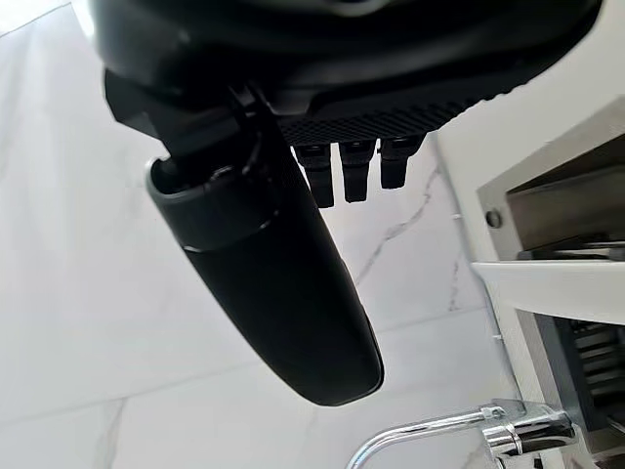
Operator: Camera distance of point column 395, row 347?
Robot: about 19.9 inches
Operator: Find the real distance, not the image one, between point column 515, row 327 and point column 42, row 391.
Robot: about 35.1 inches
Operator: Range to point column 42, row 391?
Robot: about 23.0 inches
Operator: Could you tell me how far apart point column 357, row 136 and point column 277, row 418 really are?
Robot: about 22.0 inches
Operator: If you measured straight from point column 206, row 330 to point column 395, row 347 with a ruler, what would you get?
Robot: about 13.3 inches
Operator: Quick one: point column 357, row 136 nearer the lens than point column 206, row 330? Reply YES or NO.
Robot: YES
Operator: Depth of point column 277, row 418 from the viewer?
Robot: about 20.5 inches
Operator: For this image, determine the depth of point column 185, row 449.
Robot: about 21.2 inches
